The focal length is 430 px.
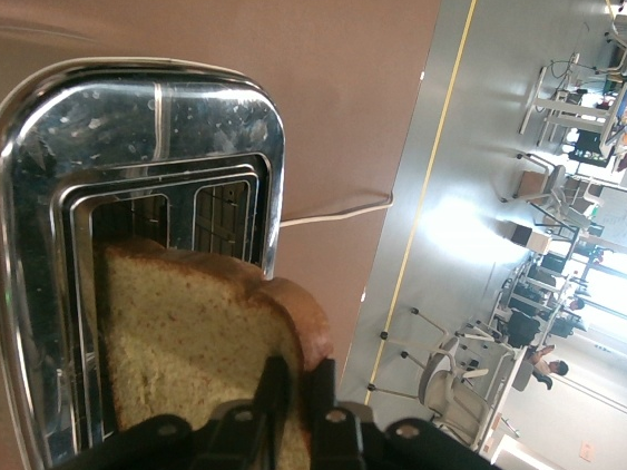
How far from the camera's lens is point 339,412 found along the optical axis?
0.391ft

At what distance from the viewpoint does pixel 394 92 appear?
2.287ft

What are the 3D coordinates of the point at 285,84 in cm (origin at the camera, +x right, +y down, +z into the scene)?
(-3.2, -17.6, 50.1)

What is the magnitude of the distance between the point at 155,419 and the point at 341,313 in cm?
71.4

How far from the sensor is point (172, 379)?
0.200 metres

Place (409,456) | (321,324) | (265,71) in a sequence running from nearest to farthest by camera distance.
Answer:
(409,456), (321,324), (265,71)

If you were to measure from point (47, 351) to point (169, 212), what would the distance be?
3.15 inches

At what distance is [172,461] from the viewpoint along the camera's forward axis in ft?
0.350

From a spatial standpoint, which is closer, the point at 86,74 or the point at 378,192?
the point at 86,74

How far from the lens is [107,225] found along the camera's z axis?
0.694 ft

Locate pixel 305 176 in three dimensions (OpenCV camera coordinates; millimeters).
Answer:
(-10, -80, 591)

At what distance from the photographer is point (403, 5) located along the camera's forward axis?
63.2 cm

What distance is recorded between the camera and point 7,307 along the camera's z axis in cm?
17.9

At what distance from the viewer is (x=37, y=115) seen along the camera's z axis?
0.159 metres

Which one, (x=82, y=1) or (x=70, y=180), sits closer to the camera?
(x=70, y=180)

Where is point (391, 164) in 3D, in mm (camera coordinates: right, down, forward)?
(140, -127, 769)

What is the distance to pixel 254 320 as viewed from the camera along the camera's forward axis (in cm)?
15.9

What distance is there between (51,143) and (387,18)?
1.856ft

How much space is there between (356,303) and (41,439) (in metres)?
0.683

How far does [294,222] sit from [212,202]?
1.088 ft

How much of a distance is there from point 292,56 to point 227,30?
0.320ft

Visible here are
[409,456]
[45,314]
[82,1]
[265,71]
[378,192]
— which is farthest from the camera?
[378,192]

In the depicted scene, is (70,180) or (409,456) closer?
(409,456)
